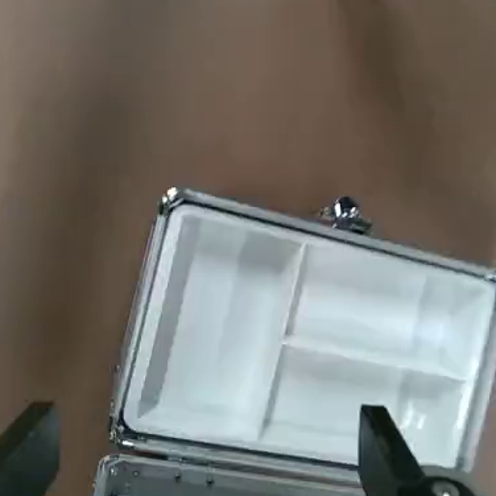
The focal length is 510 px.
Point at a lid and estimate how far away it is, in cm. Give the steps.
Location: (276, 323)
Endpoints: (283, 469), (339, 230)
Apparent size = √((339 − 283)² + (469 − 230)²) = 245 px
True size ≈ 15.5 cm
Depth = focal length × true size / apparent size = 510 × 15.5 / 245 = 32.3 cm
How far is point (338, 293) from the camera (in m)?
0.36
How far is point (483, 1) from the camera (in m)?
0.47
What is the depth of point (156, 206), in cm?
42.0
